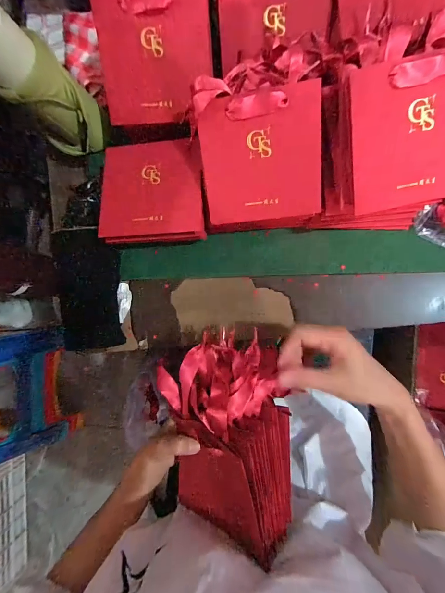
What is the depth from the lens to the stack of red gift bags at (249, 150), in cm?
35.9
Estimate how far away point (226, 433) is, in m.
0.279
